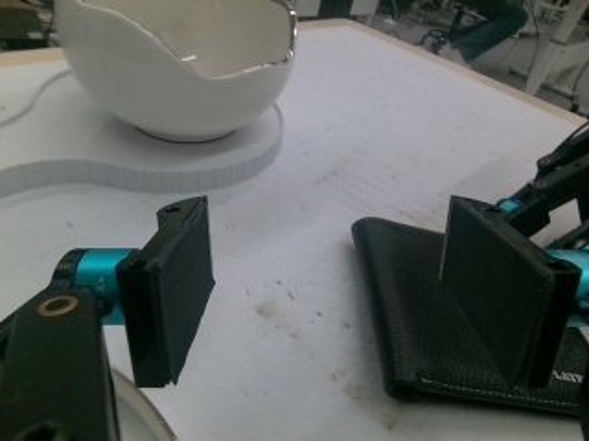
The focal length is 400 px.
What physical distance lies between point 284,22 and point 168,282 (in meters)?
0.225

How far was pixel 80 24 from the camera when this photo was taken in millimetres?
189

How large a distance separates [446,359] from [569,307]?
0.106 metres

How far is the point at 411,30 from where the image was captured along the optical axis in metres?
3.378

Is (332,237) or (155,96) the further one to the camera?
(332,237)

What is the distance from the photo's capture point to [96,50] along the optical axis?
19.3 cm

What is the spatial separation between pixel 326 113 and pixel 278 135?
0.289 feet

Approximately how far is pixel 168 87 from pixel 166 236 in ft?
0.460

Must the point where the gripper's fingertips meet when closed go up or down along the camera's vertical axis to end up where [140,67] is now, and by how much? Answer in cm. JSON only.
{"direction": "up", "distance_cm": 8.2}

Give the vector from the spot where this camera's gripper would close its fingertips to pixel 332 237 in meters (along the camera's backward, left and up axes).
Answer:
(-0.118, -0.013, -0.003)

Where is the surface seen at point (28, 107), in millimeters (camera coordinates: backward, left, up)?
(-246, 166, 71)

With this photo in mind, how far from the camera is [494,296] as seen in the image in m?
0.086

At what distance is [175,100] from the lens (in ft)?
0.674

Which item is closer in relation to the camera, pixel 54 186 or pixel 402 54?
pixel 54 186

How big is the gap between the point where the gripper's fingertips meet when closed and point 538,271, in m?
0.054

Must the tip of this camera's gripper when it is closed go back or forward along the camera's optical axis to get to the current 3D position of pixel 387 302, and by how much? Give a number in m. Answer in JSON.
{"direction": "forward", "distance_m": 0.073}

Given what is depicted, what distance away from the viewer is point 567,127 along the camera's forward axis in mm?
459

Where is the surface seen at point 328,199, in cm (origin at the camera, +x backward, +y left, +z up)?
(-26.0, -2.2, 1.4)

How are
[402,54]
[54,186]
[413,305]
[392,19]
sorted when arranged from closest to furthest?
[413,305] < [54,186] < [402,54] < [392,19]

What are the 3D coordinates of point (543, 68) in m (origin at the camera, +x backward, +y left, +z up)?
(-2.330, -1.462, 0.891)

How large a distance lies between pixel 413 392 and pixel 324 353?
0.039m

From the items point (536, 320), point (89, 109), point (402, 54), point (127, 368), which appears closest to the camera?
point (536, 320)

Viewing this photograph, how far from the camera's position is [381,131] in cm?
35.1

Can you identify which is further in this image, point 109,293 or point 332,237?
point 332,237

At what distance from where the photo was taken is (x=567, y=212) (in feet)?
1.010

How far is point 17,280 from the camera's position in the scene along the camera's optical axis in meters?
0.170

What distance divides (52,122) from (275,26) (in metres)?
0.151
